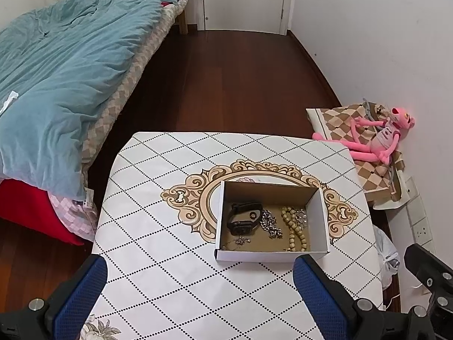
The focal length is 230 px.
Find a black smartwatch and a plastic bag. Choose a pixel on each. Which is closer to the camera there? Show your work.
Black smartwatch: pixel (239, 228), depth ≈ 38.7 cm
Plastic bag: pixel (389, 258), depth ≈ 57.9 cm
Depths: 38.7 < 57.9
Answer: black smartwatch
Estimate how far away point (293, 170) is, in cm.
47.5
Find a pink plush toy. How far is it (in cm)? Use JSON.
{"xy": [385, 141], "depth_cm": 65.9}
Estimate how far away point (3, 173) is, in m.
0.382
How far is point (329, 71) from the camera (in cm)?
124.1
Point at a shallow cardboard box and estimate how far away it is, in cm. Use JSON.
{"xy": [279, 197], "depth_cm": 40.3}
